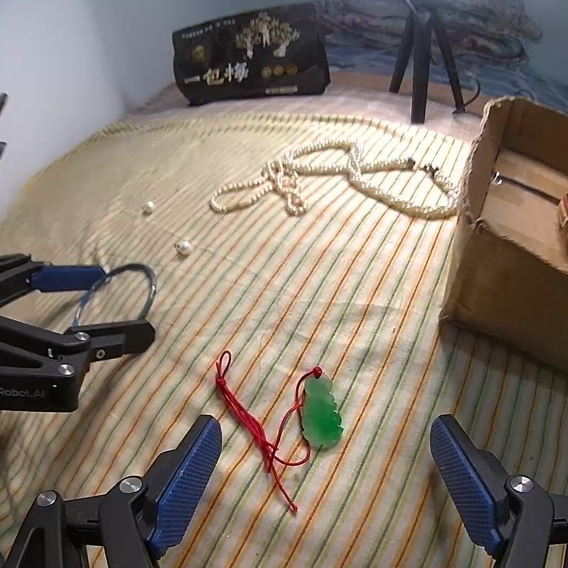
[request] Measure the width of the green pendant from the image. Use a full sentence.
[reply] A grasp on the green pendant requires a jaw opening of about 0.015 meters.
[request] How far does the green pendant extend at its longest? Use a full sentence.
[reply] The true length of the green pendant, not its pixel size, is 0.030 meters.
